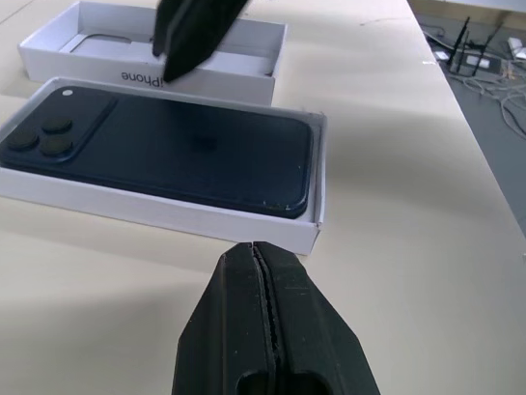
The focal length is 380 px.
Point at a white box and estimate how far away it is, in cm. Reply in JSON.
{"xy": [295, 236], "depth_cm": 16.7}
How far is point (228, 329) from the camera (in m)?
0.063
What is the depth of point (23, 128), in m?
0.193
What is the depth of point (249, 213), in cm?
16.5
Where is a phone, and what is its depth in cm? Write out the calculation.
Location: (102, 129)
Opposite edges: (18, 124), (310, 171)
Span in pixels = √((310 − 18)² + (171 − 124)²) = 296 px
Actual span ≈ 15.1 cm
Depth = focal length × actual span ÷ span in pixels = 380 × 15.1 ÷ 296 = 19.4 cm
